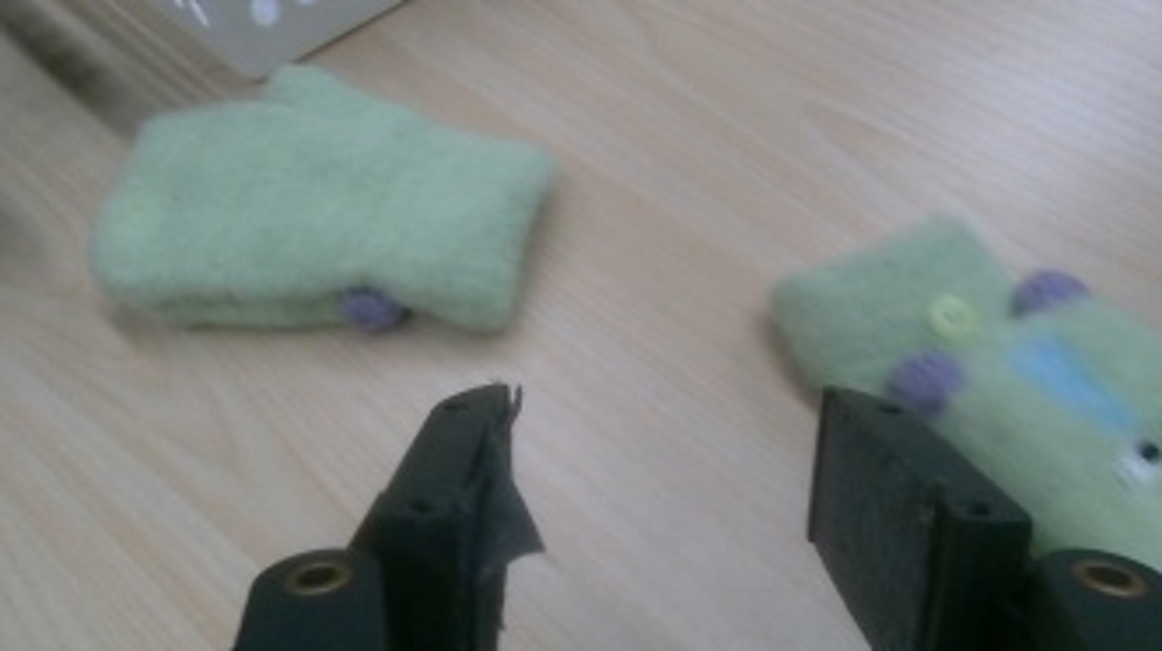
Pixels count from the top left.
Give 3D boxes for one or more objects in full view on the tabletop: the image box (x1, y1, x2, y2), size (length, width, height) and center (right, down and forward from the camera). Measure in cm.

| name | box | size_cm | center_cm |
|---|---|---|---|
| green felt glove | [91, 66, 553, 332] | [10.9, 7.7, 2.4] | [-6.5, -3.5, 21.0] |

